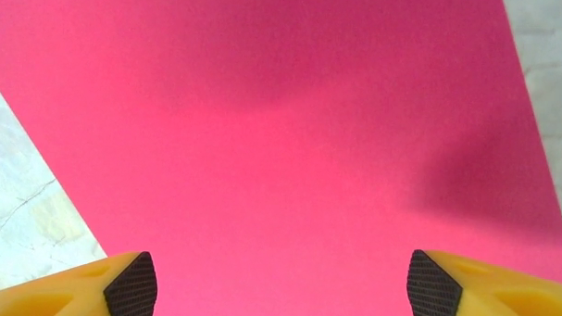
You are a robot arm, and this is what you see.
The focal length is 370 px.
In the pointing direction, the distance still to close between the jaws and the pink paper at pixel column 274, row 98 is 1.4 inches.
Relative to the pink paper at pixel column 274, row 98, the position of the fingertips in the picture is lower.
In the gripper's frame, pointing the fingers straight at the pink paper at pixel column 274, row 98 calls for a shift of 0.1 inches to the left and 1.3 inches up.
